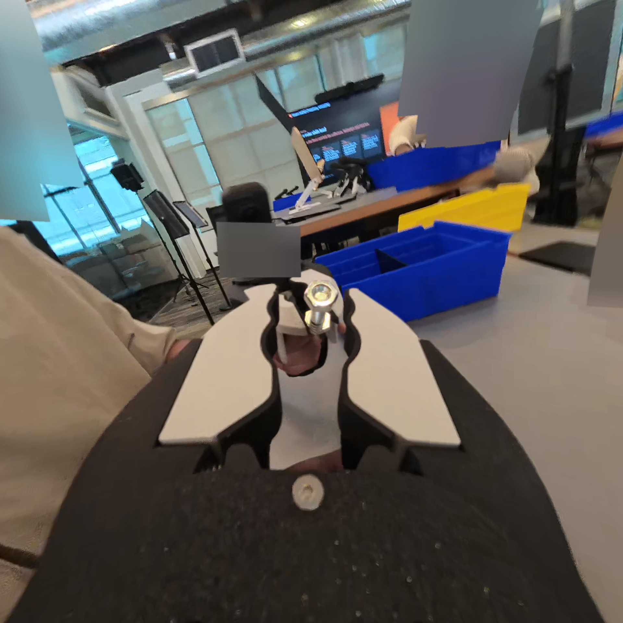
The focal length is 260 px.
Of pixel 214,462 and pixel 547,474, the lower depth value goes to pixel 214,462.
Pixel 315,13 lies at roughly 327 centimetres from the camera.
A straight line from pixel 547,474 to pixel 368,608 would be 26 centimetres long.
